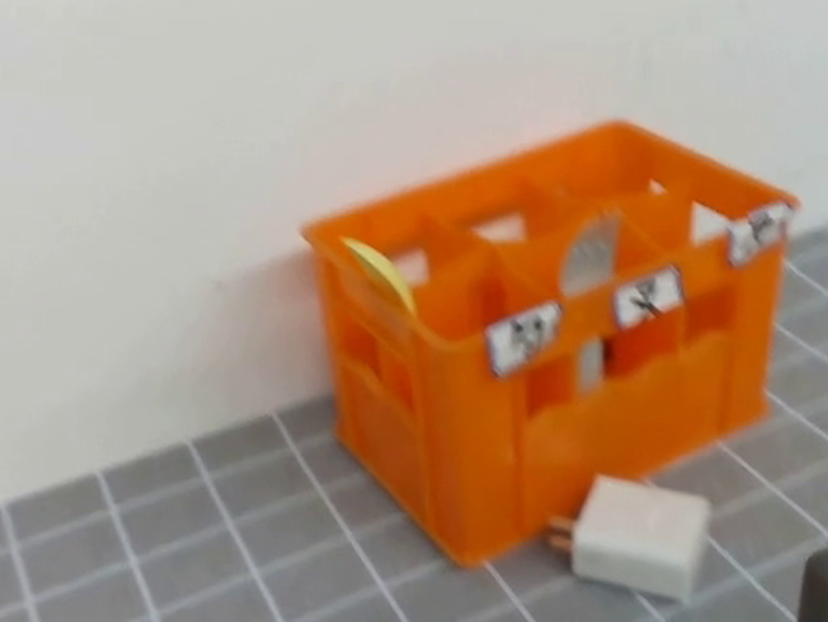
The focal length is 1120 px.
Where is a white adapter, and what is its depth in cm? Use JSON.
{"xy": [642, 537], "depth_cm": 50.0}
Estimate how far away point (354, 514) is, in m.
0.568
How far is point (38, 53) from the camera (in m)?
0.490
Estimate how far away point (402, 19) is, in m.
0.558
